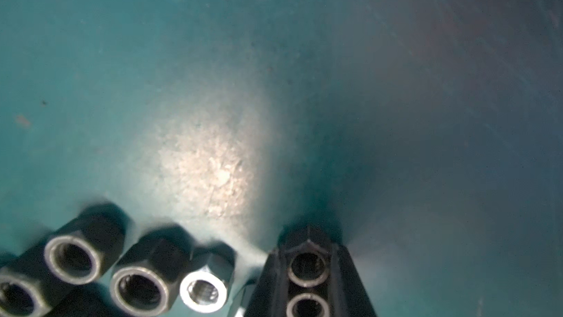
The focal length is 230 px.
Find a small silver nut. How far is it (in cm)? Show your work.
Location: (205, 284)
Edge pixels: (188, 273), (227, 293)
Apparent size = sqrt((227 - 188)^2 + (293 - 273)^2) = 44 px
Actual size ≈ 1.7 cm
Depth = focal length * actual size / apparent size = 230 * 1.7 / 44 = 8.9 cm
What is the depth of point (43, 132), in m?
0.085
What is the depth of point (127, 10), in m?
0.074
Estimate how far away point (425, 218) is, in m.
0.089
